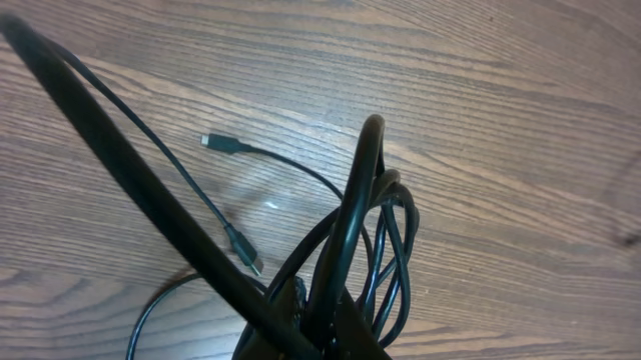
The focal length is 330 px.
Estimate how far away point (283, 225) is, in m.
0.28
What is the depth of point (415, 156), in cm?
31.6
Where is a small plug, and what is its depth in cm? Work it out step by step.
Location: (245, 251)
Endpoints: (226, 226), (261, 271)
Size in pixels = √((261 - 226)² + (271 - 226)²) = 57 px
Actual size ≈ 4.7 cm
Depth = focal length × actual size / size in pixels = 330 × 4.7 / 57 = 27.2 cm
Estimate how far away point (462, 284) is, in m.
0.33
